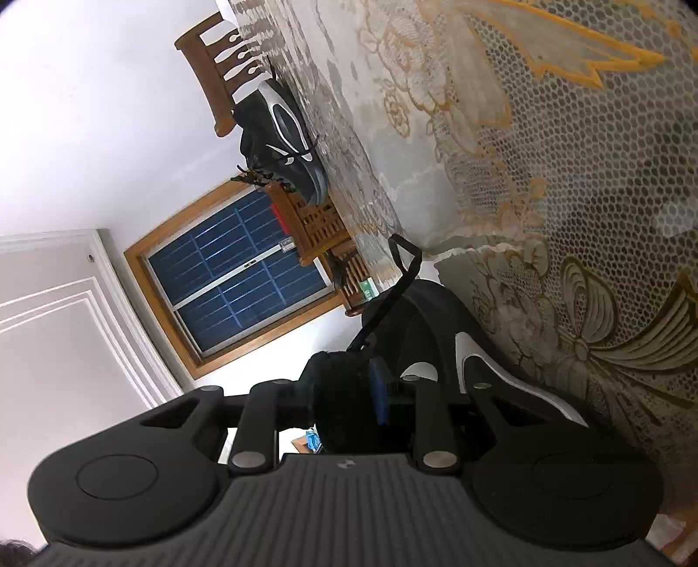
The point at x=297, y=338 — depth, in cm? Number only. 263.1
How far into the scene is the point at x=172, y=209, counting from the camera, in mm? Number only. 2299
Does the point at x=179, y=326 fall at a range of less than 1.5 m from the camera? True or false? False
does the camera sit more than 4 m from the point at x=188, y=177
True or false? False
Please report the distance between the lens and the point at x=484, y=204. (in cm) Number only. 13.0
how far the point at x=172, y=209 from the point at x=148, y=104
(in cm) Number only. 123.2
